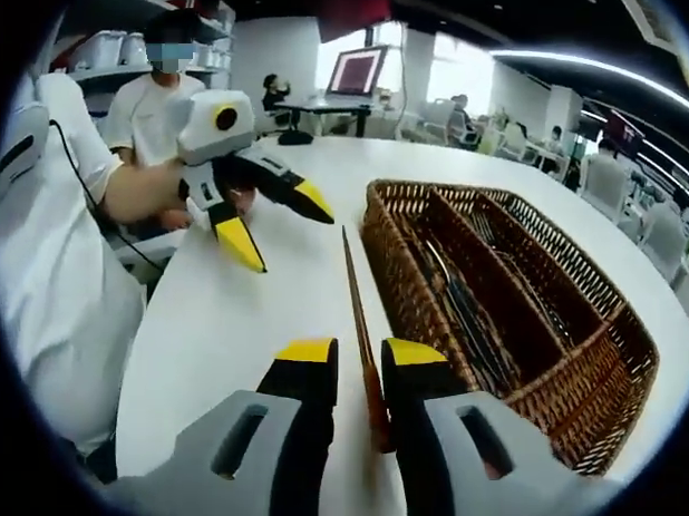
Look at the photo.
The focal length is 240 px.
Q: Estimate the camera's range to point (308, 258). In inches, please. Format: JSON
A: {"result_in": 9.2}
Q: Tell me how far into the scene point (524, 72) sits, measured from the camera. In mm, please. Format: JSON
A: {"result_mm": 2387}
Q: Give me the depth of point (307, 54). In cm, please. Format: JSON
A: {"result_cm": 253.0}
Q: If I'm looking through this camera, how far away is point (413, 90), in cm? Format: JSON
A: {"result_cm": 292.5}
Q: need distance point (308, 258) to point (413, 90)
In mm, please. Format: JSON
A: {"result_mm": 3915}
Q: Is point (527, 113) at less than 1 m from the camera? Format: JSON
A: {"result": false}
